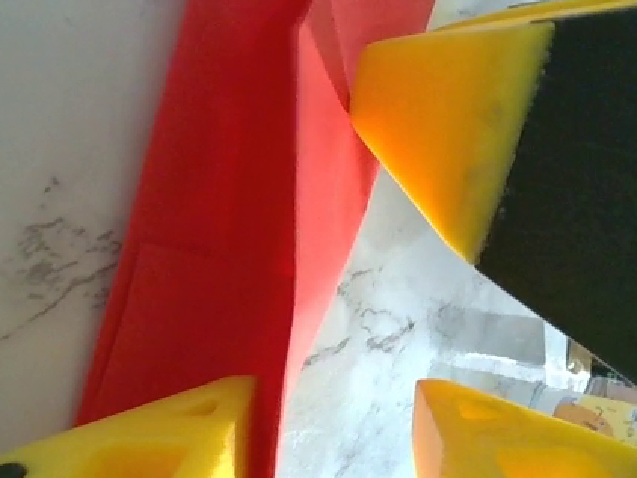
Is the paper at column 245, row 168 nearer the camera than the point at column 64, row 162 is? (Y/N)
N

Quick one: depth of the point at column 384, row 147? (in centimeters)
~9.9 cm

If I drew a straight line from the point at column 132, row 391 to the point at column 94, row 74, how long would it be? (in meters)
~0.045 m

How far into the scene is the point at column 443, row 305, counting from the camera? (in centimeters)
~19.5 cm

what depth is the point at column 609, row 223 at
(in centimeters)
~7.7 cm

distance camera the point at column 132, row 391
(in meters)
~0.087 m

